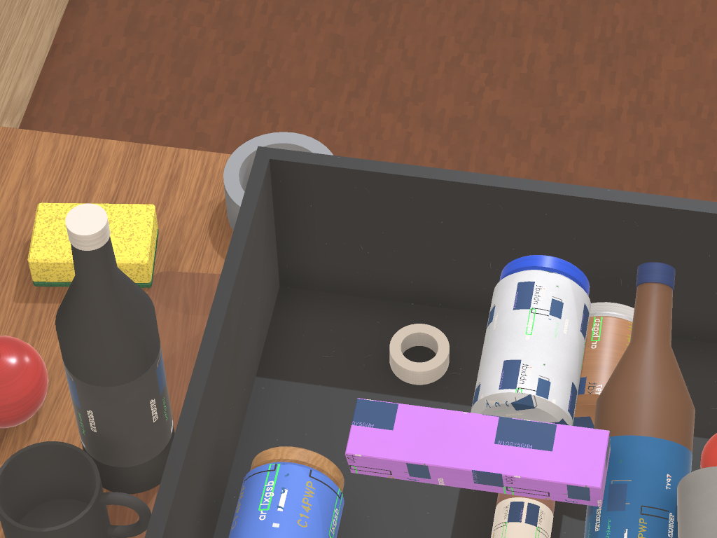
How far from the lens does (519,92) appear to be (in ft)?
10.095

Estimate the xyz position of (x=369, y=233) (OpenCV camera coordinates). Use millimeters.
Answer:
(9, -30, 1675)

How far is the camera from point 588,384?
1.572 m

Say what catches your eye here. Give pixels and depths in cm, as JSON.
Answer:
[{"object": "bottle", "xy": [645, 422], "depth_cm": 148.7}, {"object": "jar", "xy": [289, 496], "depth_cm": 151.9}]

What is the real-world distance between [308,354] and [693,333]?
13.02 inches

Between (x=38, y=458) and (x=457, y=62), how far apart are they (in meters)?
1.675

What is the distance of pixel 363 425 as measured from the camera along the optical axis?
58.50 inches

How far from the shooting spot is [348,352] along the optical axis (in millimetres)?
1706

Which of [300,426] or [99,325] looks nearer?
[99,325]

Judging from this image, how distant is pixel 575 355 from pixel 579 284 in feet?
0.222

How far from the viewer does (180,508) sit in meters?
1.447

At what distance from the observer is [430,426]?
1.478 meters

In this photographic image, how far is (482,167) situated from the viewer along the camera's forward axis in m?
2.979

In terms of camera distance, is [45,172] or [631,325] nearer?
[631,325]

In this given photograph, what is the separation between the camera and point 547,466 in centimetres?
145.1

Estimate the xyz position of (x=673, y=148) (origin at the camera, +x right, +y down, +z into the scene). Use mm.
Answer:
(476, -183, 2996)

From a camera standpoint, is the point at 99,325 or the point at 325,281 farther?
the point at 325,281

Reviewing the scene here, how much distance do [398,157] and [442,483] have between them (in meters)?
1.541
